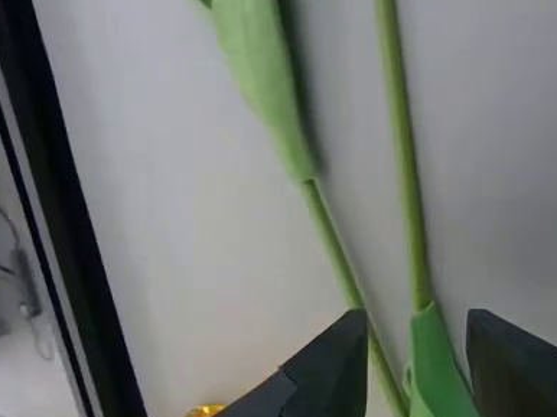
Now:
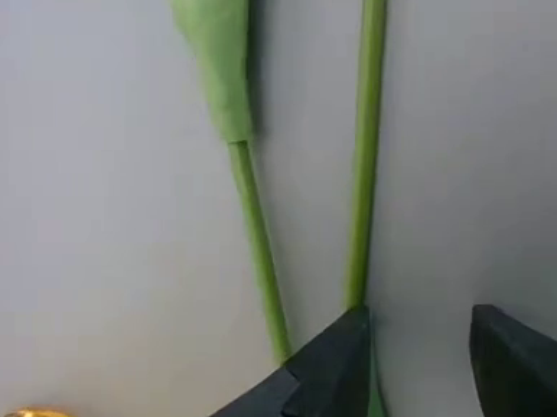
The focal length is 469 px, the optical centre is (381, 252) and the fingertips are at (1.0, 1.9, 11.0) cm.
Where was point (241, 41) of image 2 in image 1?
[294, 106]
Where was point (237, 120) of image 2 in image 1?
[301, 166]
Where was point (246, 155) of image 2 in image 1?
[314, 190]
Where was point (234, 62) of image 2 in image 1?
[291, 122]
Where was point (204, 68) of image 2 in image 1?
[270, 132]
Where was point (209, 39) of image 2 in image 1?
[269, 112]
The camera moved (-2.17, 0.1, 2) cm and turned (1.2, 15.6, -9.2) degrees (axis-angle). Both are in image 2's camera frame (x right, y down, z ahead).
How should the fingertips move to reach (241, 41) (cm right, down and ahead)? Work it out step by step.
Match in image 1: (294, 106)
Lens distortion: small
With the camera's turn undone = (294, 106) rotated by (-1.2, -15.6, 9.2) degrees = (180, 81)
Shift in x = 180 - 241 = -61 px
Pixels from centre = 180 - 381 = -201 px
Depth = (focal length × move right - pixels from centre × move ahead) / shift = (469 × (-2.17) - (-201) × 2) / (-61) = (-1017.73 - (-402)) / (-61) = -615.73 / (-61) = 10.1 cm
Right of the camera = (x - centre x) × depth / focal length = (241 - 381) × 10.1 / 469 = -3.0 cm
Down from the camera = (y - centre y) × depth / focal length = (41 - 252) × 10.1 / 469 = -4.5 cm
Offset = (right, down, depth) - fingertips = (-3.0, -4.5, 10.1) - (1.0, 1.9, 11.0) = (-4.0, -6.4, -0.9) cm
Between the fingers? no
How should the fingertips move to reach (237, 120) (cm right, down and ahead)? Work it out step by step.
Match in image 1: (301, 166)
Lens distortion: small
With the camera's turn undone = (301, 166) rotated by (-1.2, -15.6, 9.2) degrees = (177, 146)
Shift in x = 177 - 237 = -60 px
Pixels from centre = 177 - 381 = -204 px
Depth = (focal length × move right - pixels from centre × move ahead) / shift = (469 × (-2.17) - (-204) × 2) / (-60) = (-1017.73 - (-408)) / (-60) = -609.73 / (-60) = 10.2 cm
Right of the camera = (x - centre x) × depth / focal length = (237 - 381) × 10.2 / 469 = -3.1 cm
Down from the camera = (y - centre y) × depth / focal length = (120 - 252) × 10.2 / 469 = -2.9 cm
Offset = (right, down, depth) - fingertips = (-3.1, -2.9, 10.2) - (1.0, 1.9, 11.0) = (-4.1, -4.8, -0.8) cm
Between the fingers? no
